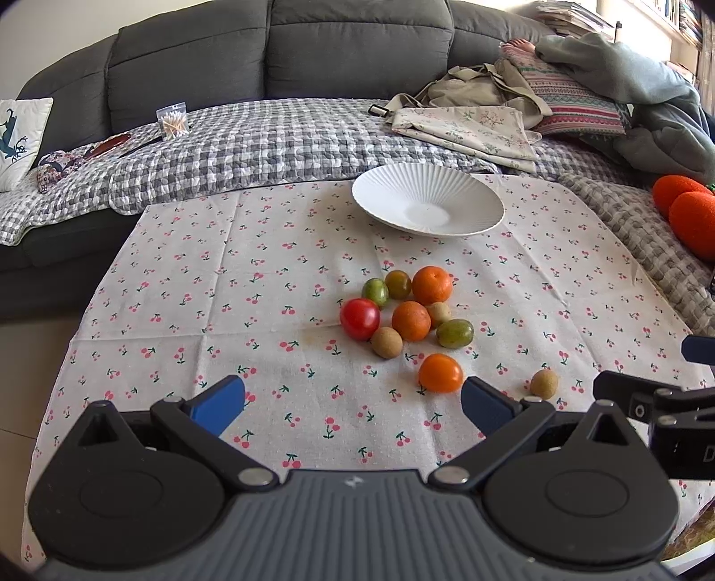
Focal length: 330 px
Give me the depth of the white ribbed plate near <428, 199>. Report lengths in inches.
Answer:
19.0 inches.
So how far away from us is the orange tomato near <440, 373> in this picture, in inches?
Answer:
I'd say 10.1 inches.
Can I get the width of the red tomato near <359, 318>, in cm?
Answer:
I'd estimate 3.7 centimeters.
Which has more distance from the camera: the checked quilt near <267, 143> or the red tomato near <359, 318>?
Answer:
It would be the checked quilt.
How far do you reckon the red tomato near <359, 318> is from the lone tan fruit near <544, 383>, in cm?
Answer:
I'd say 17.5 centimeters.
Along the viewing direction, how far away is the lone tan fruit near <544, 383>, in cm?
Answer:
The depth is 24.7 centimeters.
